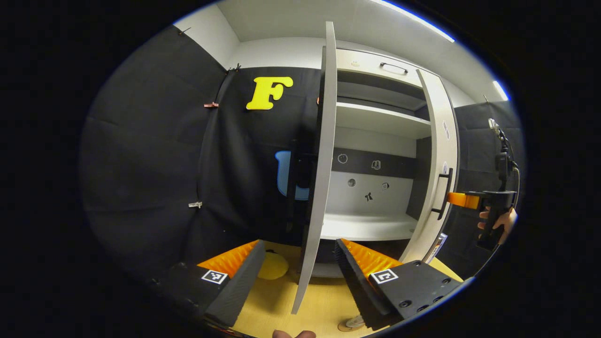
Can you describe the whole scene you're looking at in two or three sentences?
A pale cabinet with open shelves stands in front of me, with a door swung open towards me. Black fabric covers the surroundings, with a yellow letter F and a blue shape on it to the left. My orange and black gripper fingers are at the bottom, and another orange and black gripper is by a handle on the right.
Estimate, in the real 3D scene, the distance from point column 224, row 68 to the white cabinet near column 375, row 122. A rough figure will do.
119 cm
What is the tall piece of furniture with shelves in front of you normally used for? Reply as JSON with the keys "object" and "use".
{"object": "cabinet", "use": "storing things"}
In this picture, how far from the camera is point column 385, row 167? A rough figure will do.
66 cm
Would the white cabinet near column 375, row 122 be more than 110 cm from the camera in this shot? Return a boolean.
false
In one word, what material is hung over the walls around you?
Fabric
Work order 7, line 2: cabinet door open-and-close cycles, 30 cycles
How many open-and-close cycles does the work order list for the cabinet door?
30 cycles
